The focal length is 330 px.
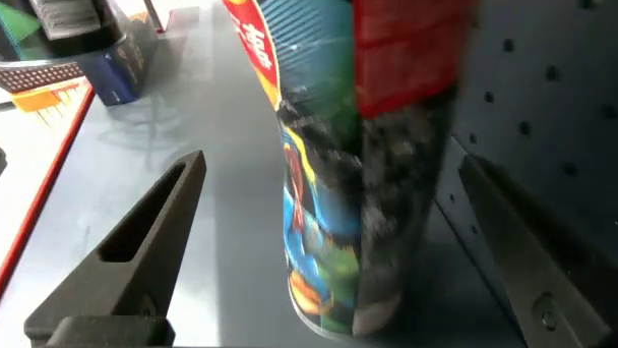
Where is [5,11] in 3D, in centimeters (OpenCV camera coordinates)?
(-14.3, -7.7, 15.5)

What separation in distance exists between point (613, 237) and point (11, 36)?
269 mm

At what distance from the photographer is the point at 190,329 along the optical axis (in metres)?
0.199

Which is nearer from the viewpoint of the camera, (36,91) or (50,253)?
(50,253)

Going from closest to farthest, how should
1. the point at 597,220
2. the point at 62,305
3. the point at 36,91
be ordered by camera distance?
the point at 62,305 → the point at 597,220 → the point at 36,91

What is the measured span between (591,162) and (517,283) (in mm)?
60

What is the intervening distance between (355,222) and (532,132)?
0.095m

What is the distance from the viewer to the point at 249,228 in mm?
250

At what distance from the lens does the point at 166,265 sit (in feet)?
0.288

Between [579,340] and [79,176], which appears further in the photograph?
[79,176]

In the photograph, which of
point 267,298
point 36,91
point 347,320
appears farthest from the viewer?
point 36,91

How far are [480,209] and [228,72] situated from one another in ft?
1.244

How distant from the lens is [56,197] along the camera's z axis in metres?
0.280

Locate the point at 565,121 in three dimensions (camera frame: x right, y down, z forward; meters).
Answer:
(0.095, -0.020, 0.121)

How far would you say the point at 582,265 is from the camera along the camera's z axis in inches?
2.85

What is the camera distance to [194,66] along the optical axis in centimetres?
43.7

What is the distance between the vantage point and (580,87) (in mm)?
112

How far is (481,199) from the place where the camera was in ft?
0.346

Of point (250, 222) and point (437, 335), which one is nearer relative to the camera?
point (437, 335)

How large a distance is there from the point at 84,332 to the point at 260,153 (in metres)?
0.258

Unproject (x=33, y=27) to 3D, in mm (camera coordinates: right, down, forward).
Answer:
(-134, -71, 159)

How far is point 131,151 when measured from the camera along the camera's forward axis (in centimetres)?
32.2

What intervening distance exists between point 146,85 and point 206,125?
13.1 centimetres
